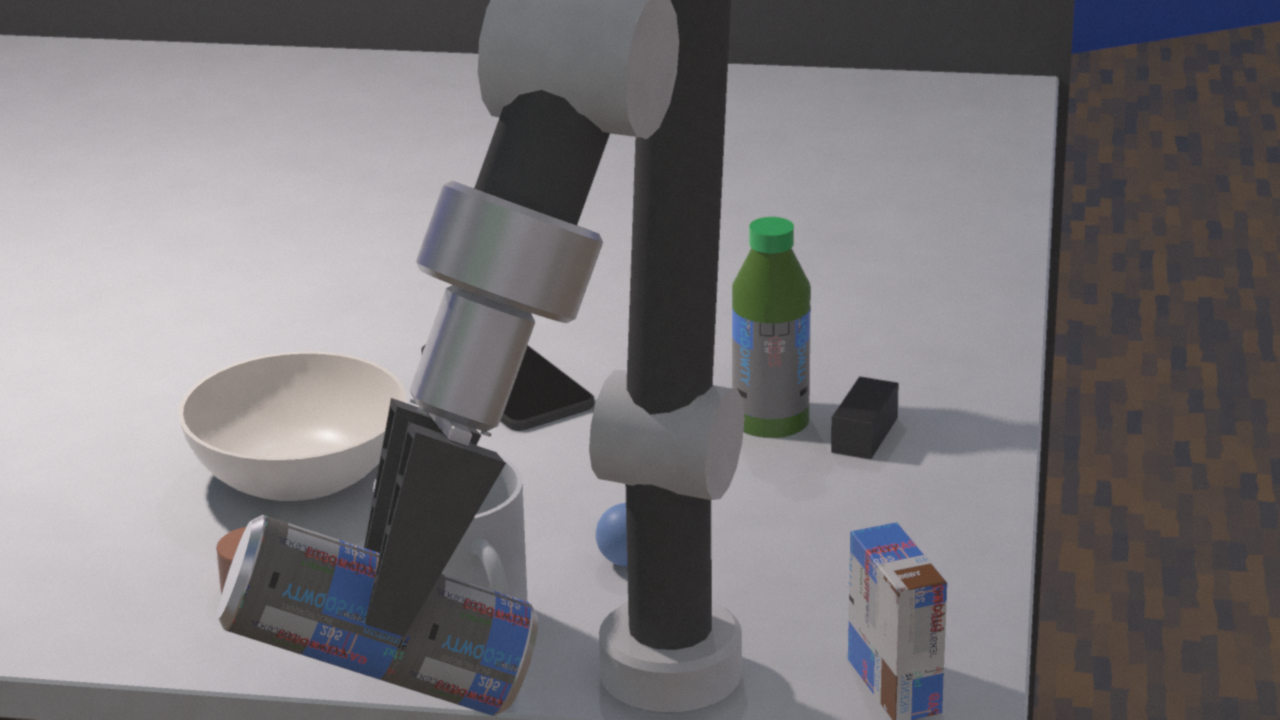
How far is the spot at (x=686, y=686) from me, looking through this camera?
Close to 5.2 ft.
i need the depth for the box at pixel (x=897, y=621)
Roughly 5.1 ft from the viewpoint.
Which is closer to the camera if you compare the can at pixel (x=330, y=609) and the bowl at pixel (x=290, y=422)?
The can sits closer.
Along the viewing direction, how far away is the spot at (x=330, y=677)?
Estimated at 5.4 ft.
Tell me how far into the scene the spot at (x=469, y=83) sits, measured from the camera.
Roughly 8.1 ft from the viewpoint.
